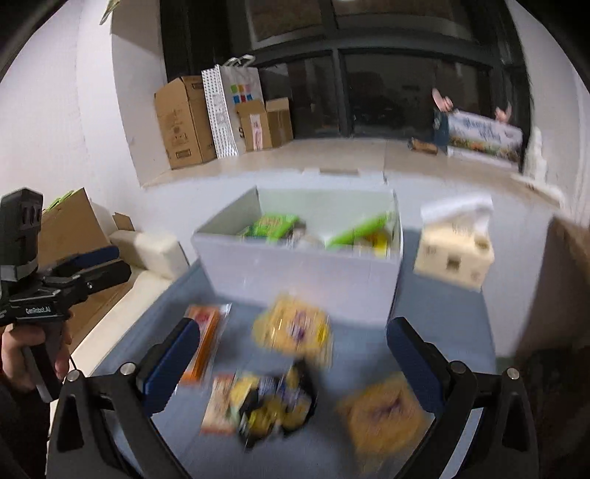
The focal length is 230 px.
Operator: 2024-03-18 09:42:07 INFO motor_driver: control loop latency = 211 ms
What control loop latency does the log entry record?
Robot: 211 ms
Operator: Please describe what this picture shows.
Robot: The picture shows a workspace beneath a dark-framed window, with several packaged items and an open container on a grey-blue surface, cardboard boxes on a ledge behind, and a hand holding a black device at the left.
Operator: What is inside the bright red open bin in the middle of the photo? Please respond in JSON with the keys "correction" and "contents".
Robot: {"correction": "The open bin in the middle is white, not bright red.", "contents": "several items, some of them green"}
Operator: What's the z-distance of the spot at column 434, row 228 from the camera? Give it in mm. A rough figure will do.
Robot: 305 mm
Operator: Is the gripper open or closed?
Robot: The gripper is open.
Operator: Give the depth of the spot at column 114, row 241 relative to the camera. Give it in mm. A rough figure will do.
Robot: 989 mm
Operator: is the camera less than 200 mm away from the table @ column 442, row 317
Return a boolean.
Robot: False
